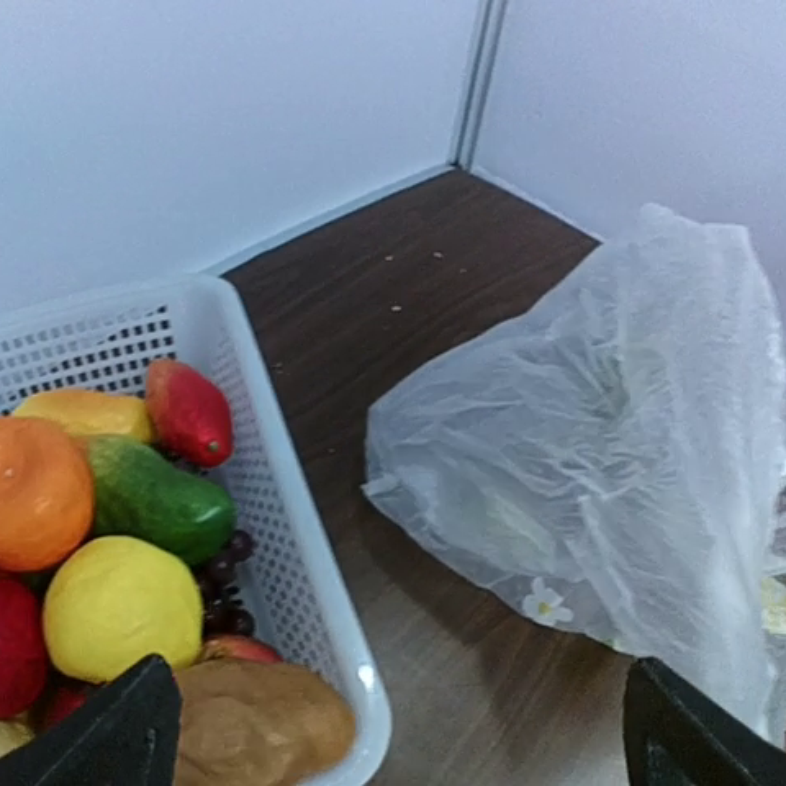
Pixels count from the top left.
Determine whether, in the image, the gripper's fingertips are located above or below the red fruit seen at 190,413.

In the image, the gripper's fingertips are below the red fruit seen at 190,413.

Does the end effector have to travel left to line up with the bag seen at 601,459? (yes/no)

no

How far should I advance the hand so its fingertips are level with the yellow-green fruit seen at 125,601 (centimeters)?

Something like 8.3 centimeters.

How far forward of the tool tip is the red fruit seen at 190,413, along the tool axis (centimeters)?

Around 23.0 centimeters to go.

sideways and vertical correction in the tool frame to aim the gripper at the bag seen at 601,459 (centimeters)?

The alignment correction needed for the bag seen at 601,459 in the end effector's frame is 8.6 centimeters right and 2.6 centimeters down.

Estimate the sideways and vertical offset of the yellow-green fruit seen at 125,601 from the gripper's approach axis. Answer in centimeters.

Move the gripper 11.1 centimeters left and 6.5 centimeters down.

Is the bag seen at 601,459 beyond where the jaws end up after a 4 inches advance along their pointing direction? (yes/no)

yes

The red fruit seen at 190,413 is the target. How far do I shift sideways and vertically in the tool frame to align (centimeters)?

In the tool frame, pointing the fingers straight at the red fruit seen at 190,413 calls for a shift of 13.0 centimeters left and 4.9 centimeters down.

